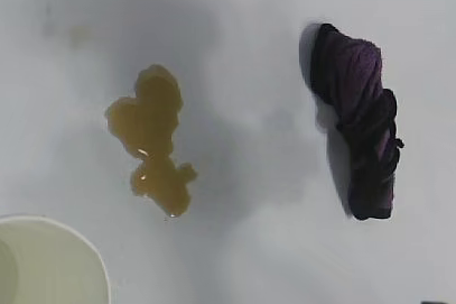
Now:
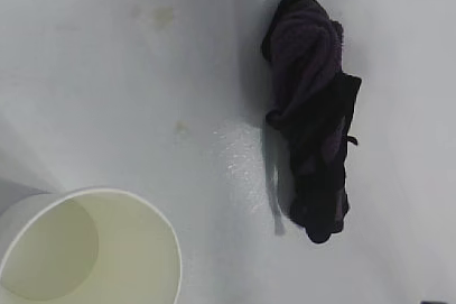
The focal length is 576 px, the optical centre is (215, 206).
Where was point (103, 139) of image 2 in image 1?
[17, 164]
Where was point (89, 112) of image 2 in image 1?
out of view
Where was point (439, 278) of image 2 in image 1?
[368, 284]
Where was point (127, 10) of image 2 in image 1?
[35, 29]
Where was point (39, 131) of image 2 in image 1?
out of view
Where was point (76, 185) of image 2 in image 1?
out of view
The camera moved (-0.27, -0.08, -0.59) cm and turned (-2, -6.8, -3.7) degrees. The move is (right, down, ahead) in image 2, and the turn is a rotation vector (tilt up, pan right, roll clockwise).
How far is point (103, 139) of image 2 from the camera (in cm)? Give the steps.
Match in image 1: (17, 164)
Lens distortion: small
Corrected for the turn = (17, 164) rotated by (2, 6.8, 3.7) degrees = (94, 135)
Parallax in x = 94 − 103 = -9 px, too small to triangulate
Depth ≈ 26.9 cm
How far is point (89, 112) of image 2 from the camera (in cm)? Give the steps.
Match in image 1: out of view, so can't triangulate
Depth ≈ 26.4 cm
